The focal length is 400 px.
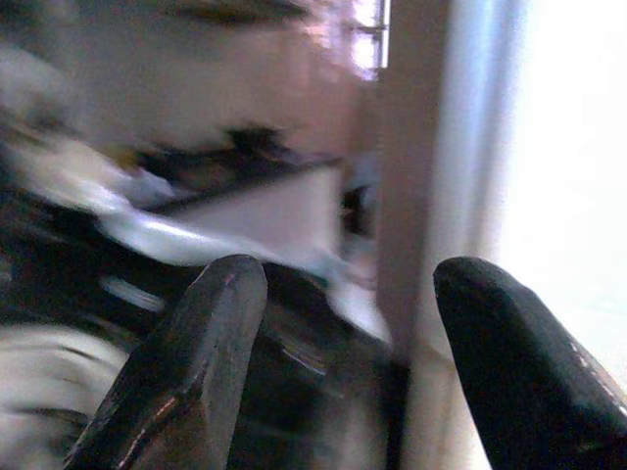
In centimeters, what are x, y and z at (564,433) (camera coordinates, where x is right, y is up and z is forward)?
(3.6, -2.9, 5.7)

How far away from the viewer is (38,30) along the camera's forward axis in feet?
2.711

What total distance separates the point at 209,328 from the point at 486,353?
0.171 ft

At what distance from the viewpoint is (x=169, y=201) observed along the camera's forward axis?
808 millimetres

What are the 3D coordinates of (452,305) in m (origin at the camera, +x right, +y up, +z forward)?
(0.032, -0.016, 0.093)

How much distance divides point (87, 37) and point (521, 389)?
43.20 inches

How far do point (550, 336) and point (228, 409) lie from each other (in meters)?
0.058

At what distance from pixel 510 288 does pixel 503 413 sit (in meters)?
0.023

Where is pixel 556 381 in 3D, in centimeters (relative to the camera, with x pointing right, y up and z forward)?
(3.6, -2.2, 5.9)

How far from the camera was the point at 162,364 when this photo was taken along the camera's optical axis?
0.202 feet

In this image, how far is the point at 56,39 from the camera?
2.727ft

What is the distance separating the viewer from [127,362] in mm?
64

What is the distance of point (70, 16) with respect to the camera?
86.3cm

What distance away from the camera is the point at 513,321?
0.071 meters

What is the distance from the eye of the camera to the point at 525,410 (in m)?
0.064

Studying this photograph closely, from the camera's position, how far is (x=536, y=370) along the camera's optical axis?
0.206 ft
